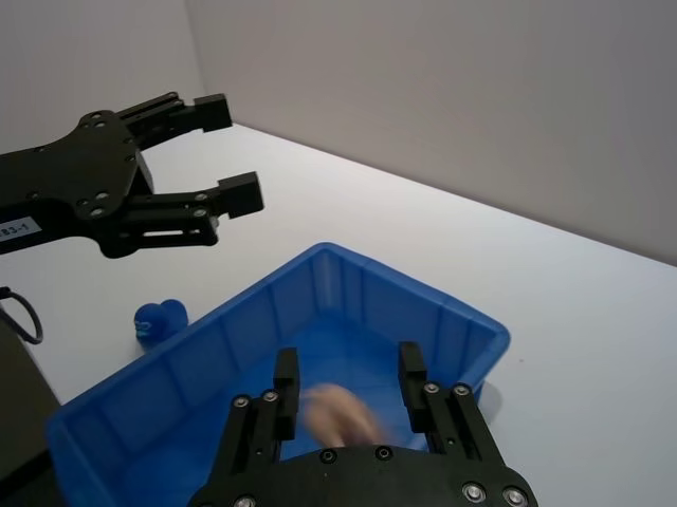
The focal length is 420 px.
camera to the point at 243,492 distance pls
3.9in
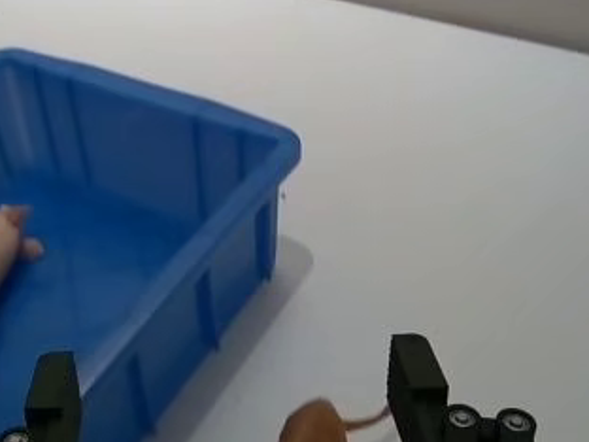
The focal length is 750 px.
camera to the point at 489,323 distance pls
13.4in
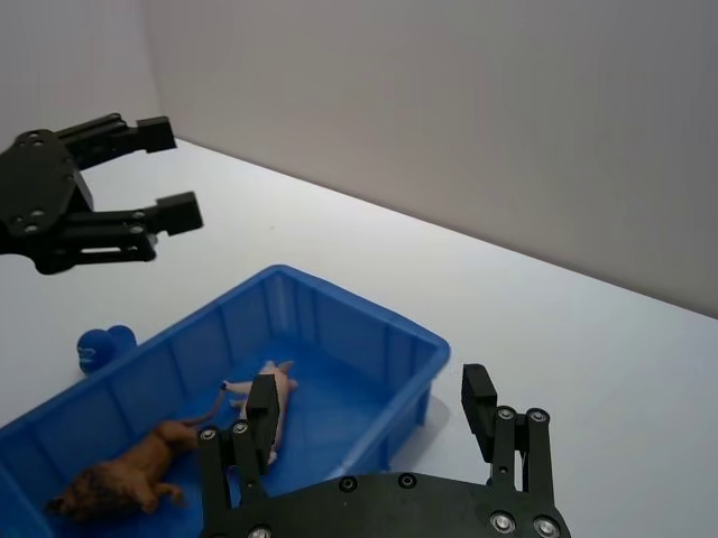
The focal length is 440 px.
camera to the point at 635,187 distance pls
17.0in
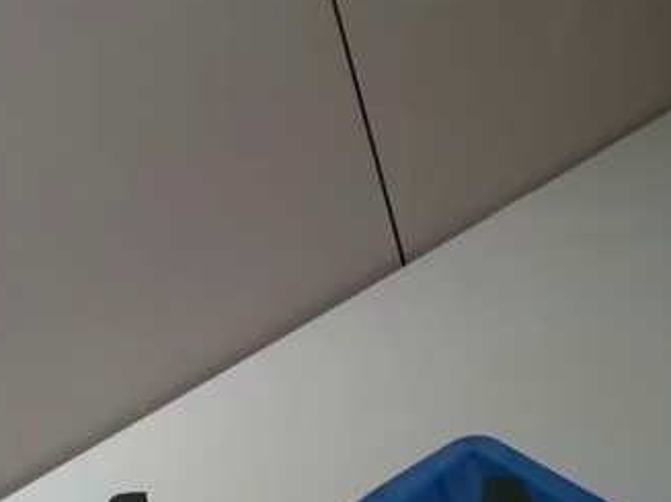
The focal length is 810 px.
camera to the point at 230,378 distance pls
22.0in
